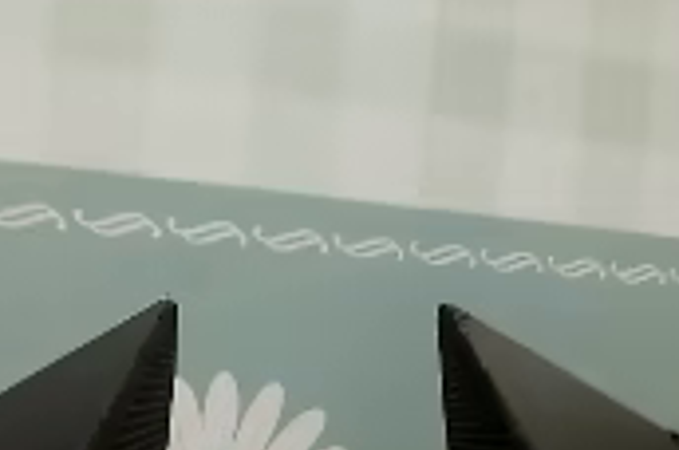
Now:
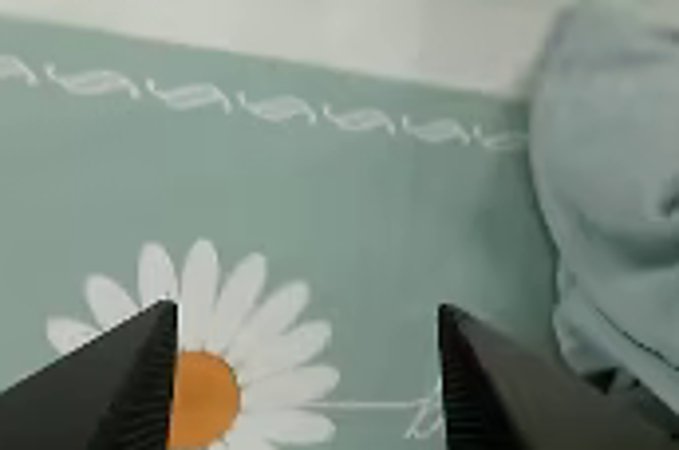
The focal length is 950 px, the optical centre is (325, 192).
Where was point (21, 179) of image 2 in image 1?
[49, 319]
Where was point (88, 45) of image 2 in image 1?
[112, 189]
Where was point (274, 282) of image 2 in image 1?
[292, 410]
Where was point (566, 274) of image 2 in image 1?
hidden
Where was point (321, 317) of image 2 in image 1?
[338, 444]
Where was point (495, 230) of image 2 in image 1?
hidden
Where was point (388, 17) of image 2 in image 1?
[394, 149]
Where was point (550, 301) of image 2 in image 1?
hidden
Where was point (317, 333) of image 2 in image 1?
out of view
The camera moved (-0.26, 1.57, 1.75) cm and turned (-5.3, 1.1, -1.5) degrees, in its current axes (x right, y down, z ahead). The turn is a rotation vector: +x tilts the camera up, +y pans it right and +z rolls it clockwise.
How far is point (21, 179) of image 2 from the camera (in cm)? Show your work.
Match in image 1: (49, 319)
Lens distortion: small
Without the rotation = (49, 319) rotated by (5.3, -1.1, 1.5) degrees = (29, 223)
Disparity in y = 223 - 179 = 44 px
Pixels from centre = 223 - 192 = 31 px
Depth = (focal length × move down - pixels from centre × move ahead) / disparity = (950 × 1.57 - 31 × 1.75) / 44 = (1491.5 - 54.25) / 44 = 1437.25 / 44 = 32.7 cm
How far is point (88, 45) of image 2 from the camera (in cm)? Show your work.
Match in image 1: (112, 189)
Lens distortion: small
Without the rotation = (112, 189) rotated by (5.3, -1.1, 1.5) degrees = (93, 95)
Disparity in y = 95 - 45 = 50 px
Pixels from centre = 95 - 192 = -97 px
Depth = (focal length × move down - pixels from centre × move ahead) / disparity = (950 × 1.57 - (-97) × 1.75) / 50 = (1491.5 - (-169.75)) / 50 = 1661.25 / 50 = 33.2 cm
